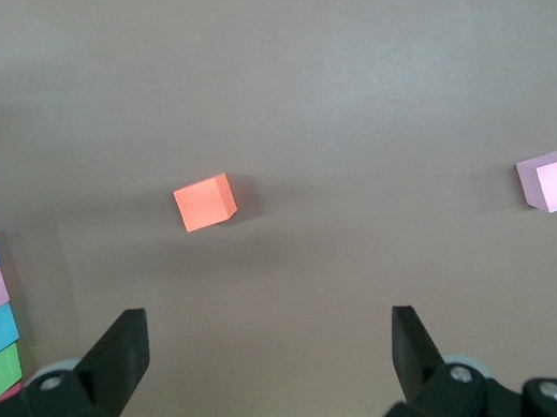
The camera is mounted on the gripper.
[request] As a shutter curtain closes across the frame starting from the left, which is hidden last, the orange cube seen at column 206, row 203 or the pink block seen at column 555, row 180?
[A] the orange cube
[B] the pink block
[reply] [B]
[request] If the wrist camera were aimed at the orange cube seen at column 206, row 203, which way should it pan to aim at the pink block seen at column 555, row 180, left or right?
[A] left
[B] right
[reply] [B]
